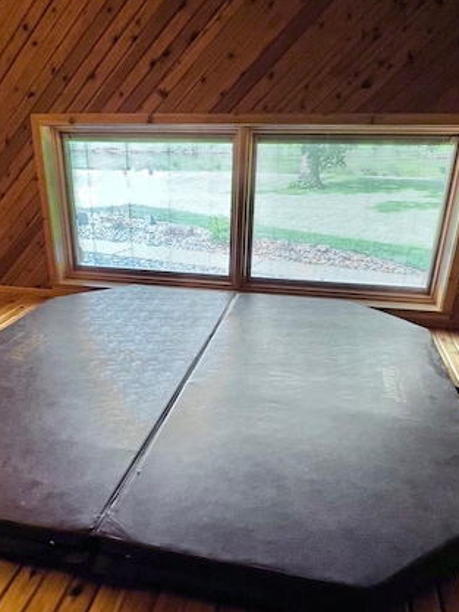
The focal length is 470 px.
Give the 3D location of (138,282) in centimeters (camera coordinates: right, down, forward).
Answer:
(-73, -15, 371)

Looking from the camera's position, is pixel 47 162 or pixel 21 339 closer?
pixel 21 339

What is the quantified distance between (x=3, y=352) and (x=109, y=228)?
5.78 feet

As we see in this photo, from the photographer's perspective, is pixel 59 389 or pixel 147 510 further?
pixel 59 389

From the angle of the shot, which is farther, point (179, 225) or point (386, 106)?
point (179, 225)

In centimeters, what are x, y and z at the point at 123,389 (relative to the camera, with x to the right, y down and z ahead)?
(-43, 34, 183)

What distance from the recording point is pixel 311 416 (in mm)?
1699

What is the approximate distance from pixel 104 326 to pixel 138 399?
0.78m

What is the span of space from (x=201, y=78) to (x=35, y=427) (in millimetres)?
2441

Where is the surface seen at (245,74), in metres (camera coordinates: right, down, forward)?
(0.07, -1.37, 3.08)

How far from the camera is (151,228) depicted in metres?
3.64

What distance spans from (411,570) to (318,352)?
116cm

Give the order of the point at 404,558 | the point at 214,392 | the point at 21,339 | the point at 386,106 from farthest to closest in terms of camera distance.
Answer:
the point at 386,106, the point at 21,339, the point at 214,392, the point at 404,558

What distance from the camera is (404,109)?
3000mm

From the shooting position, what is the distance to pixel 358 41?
2.93 meters

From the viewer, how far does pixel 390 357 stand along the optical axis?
2.20m

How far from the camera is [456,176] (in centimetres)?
314

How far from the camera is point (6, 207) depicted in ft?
11.9

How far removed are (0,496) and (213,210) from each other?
2596 millimetres

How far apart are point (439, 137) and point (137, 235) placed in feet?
6.91

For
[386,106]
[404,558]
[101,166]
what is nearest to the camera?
[404,558]

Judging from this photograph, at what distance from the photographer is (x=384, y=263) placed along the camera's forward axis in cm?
339

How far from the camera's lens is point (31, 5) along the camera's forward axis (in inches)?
126
